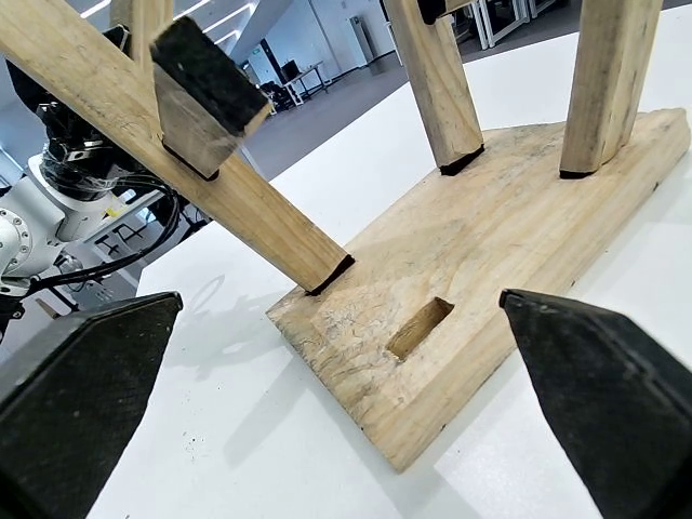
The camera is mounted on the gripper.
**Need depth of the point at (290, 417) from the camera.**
The scene depth at the point at (290, 417) is 7.1 in.

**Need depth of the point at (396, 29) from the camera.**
The scene depth at the point at (396, 29) is 8.5 in.

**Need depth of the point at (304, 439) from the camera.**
The scene depth at the point at (304, 439) is 6.5 in.

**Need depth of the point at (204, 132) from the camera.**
The scene depth at the point at (204, 132) is 4.2 in.

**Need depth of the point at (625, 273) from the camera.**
The scene depth at the point at (625, 273) is 5.8 in.

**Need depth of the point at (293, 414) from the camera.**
The scene depth at the point at (293, 414) is 7.1 in.

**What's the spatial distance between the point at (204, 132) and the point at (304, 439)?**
The point at (204, 132) and the point at (304, 439) sit about 5.6 in from each other.

